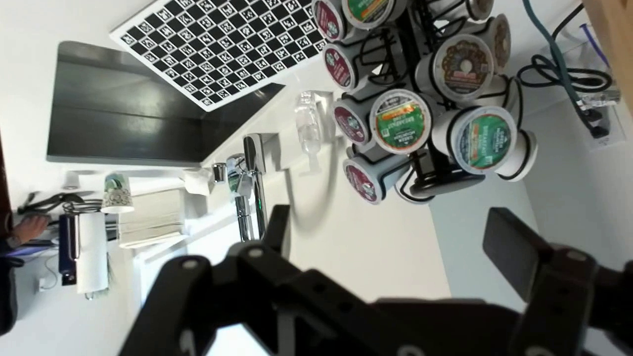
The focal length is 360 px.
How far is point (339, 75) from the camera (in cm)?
35.4
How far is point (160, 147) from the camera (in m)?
1.107
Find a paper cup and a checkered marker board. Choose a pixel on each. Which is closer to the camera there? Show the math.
Paper cup: at (117, 196), depth ≈ 105.2 cm
Checkered marker board: at (218, 45), depth ≈ 54.4 cm
Depths: 54.4 < 105.2
Closer to the camera: checkered marker board
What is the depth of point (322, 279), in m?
0.094
